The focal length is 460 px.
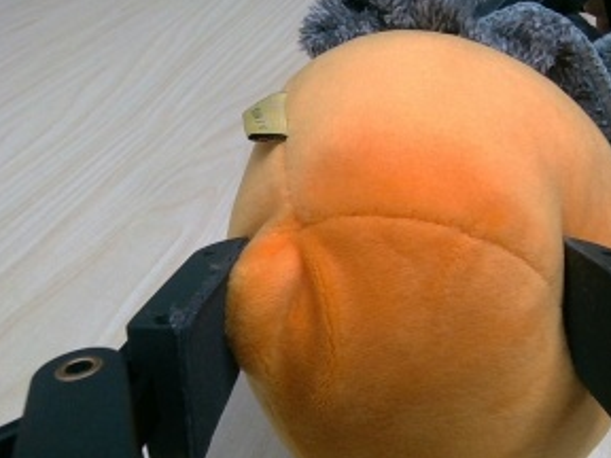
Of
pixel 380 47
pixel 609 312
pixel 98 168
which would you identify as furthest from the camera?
pixel 98 168

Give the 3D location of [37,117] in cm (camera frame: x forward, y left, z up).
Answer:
(30.9, 16.6, 6.9)

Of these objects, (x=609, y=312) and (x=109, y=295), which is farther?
(x=109, y=295)

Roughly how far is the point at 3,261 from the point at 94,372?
193 millimetres

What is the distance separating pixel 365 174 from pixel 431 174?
0.011 metres

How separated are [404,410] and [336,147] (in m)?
0.045

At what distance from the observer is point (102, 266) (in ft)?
0.712

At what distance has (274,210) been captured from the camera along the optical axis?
3.30 inches

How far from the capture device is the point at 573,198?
83 millimetres

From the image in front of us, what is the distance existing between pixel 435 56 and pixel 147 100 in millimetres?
259

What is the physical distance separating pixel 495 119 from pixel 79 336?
0.178 meters

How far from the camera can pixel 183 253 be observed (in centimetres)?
21.8

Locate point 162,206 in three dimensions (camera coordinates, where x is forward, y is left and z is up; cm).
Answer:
(24.2, 7.1, 1.1)

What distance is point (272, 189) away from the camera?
85 mm

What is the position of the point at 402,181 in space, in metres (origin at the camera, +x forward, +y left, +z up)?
(0.072, -0.015, 0.008)

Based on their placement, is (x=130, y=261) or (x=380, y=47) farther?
(x=130, y=261)

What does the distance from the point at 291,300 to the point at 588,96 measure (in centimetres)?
14.2

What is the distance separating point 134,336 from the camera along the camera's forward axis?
0.220ft

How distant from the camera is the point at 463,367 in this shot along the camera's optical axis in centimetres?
7.1

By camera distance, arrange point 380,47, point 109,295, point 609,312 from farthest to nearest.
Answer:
point 109,295 > point 380,47 > point 609,312

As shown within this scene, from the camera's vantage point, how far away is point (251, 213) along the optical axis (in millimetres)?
90

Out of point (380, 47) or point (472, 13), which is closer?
point (380, 47)

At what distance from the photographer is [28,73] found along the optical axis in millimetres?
352
